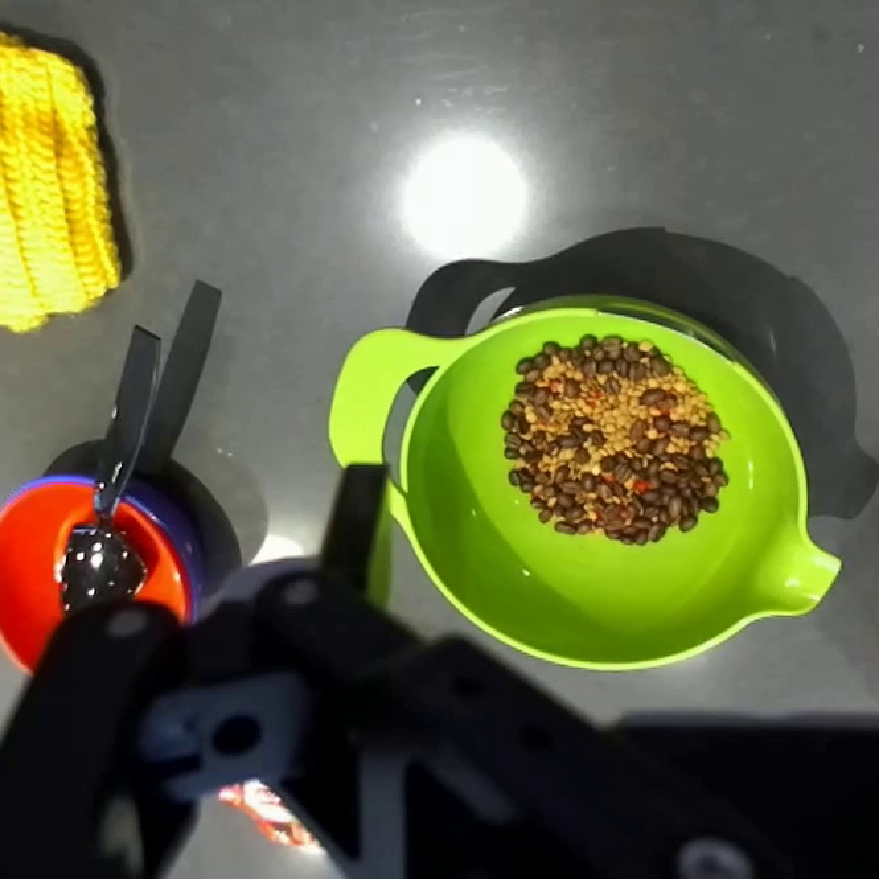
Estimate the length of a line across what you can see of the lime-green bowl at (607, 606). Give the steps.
Actual size ~ 18.2 cm
Opposite edges: (558, 307), (607, 669)
Apparent size = sqrt((607 - 558)**2 + (669 - 307)**2) = 365 px
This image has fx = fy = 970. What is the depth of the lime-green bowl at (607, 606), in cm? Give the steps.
Distance from the camera = focal length * actual size / apparent size = 970 * 18.2 / 365 = 48.4 cm
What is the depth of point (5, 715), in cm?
70.6
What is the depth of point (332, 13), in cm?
47.8
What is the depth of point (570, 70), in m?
0.467
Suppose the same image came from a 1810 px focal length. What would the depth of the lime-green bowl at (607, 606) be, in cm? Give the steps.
Distance from the camera = focal length * actual size / apparent size = 1810 * 18.2 / 365 = 90.3 cm
